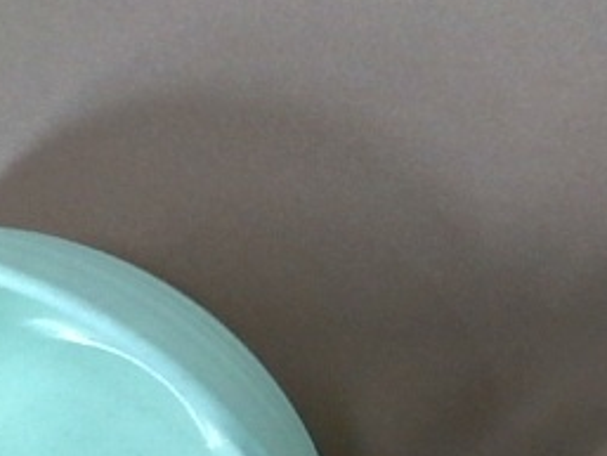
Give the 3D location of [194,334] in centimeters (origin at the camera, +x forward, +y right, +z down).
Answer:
(15.5, -1.8, 1.8)

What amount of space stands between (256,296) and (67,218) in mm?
42

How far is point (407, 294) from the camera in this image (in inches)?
7.19

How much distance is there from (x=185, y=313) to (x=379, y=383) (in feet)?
0.15

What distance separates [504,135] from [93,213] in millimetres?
85

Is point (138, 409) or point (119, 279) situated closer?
point (119, 279)

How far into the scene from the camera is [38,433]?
197 mm

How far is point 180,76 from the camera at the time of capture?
7.23 inches

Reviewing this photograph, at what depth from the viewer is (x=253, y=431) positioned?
133mm

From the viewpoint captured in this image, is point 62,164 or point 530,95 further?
point 62,164

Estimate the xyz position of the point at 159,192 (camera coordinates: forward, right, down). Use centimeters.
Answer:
(19.0, -2.9, -0.7)

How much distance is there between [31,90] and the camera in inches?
7.54

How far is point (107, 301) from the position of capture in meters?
0.14

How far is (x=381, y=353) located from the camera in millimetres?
186

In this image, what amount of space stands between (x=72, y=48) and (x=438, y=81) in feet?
0.24

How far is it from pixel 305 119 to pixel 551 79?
0.156 feet

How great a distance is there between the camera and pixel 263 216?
7.33 inches

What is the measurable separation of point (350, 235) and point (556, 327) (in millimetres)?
45

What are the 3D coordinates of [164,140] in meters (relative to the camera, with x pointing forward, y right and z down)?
(0.187, -0.027, -0.017)

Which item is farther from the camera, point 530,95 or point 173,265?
point 173,265

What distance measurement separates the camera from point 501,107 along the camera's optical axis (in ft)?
0.56
